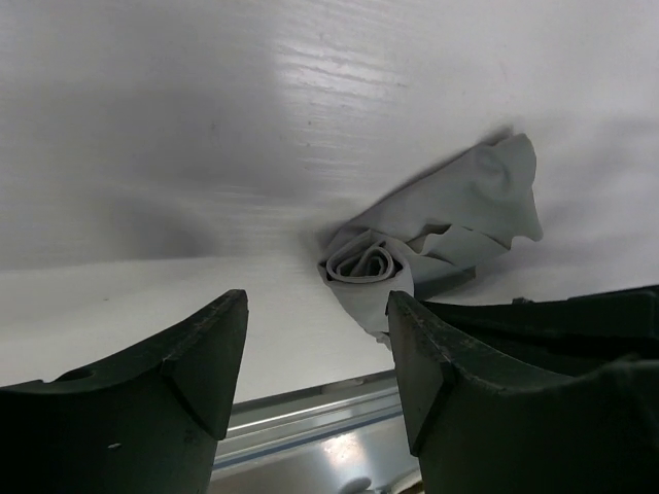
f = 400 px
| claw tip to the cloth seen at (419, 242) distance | 7.0 cm |
